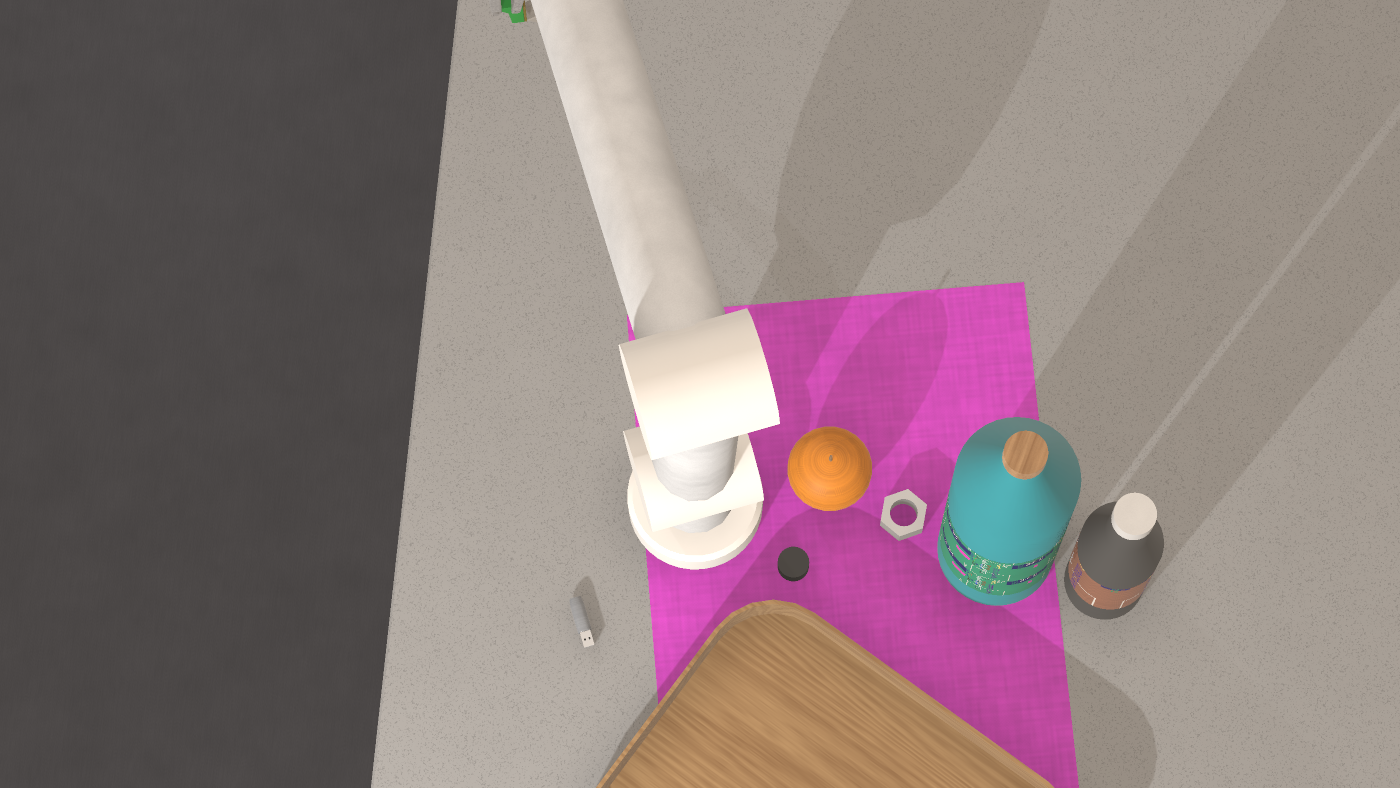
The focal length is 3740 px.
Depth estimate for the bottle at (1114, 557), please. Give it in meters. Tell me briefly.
Relative to the camera, the bottle at (1114, 557) sits at a depth of 2.64 meters.
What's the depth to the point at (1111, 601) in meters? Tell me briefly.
Seen from the camera, the point at (1111, 601) lies at a depth of 2.73 meters.
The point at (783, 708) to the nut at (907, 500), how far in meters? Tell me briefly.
From the point at (783, 708) to the nut at (907, 500) it is 0.18 meters.
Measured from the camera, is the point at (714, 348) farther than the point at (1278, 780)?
no
